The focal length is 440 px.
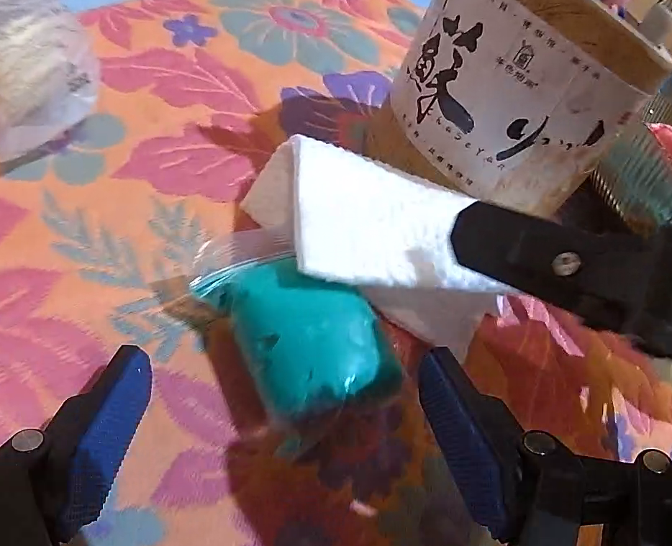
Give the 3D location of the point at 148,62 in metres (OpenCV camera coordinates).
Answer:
(-0.092, -0.105, 0.189)

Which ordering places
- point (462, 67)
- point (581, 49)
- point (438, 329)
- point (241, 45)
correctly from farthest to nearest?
point (241, 45), point (438, 329), point (462, 67), point (581, 49)

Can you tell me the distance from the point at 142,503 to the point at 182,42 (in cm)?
21.7

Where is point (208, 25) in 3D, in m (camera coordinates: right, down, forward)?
(-0.070, -0.140, 0.215)

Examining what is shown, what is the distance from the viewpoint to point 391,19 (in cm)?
28.7

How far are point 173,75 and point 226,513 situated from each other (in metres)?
0.19

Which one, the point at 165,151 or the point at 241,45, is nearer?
the point at 165,151

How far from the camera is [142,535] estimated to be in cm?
9.9

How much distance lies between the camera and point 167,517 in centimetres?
10.4

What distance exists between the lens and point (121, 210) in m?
0.15

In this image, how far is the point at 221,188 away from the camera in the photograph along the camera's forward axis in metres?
0.17

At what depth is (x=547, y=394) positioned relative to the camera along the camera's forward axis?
0.542 ft

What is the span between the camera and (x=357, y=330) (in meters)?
0.12

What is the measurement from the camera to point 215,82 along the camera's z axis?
0.650 ft

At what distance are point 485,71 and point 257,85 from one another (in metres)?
0.12

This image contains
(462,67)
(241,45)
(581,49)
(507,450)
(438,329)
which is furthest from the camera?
(241,45)

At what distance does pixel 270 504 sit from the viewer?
0.12m

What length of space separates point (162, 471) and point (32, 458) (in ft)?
0.18

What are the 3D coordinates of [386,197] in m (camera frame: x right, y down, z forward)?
(0.016, -0.023, 0.135)

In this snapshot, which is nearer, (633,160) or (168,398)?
(168,398)

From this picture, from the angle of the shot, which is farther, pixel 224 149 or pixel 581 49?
pixel 224 149

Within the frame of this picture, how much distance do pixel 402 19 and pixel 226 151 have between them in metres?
0.21

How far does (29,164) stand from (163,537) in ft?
0.48
